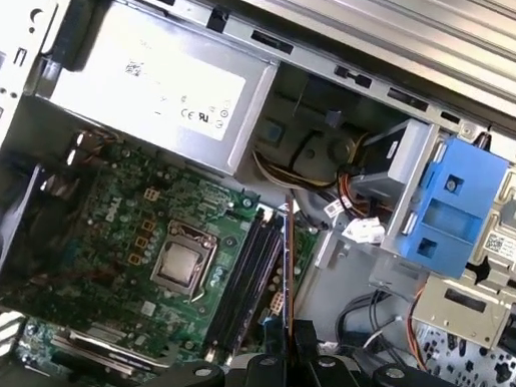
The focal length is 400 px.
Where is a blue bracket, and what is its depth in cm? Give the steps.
Position in the image: (460, 184)
Opposite edges: (426, 265), (475, 147)
Size in the image = √((475 − 426)² + (265 − 147)²) = 128 px
Physical size ≈ 8.0 cm
Depth = focal length × physical size / size in the image = 400 × 8.0 / 128 = 25.0 cm
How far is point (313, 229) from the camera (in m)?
0.401
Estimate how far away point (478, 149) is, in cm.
24.6
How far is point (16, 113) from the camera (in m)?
0.241
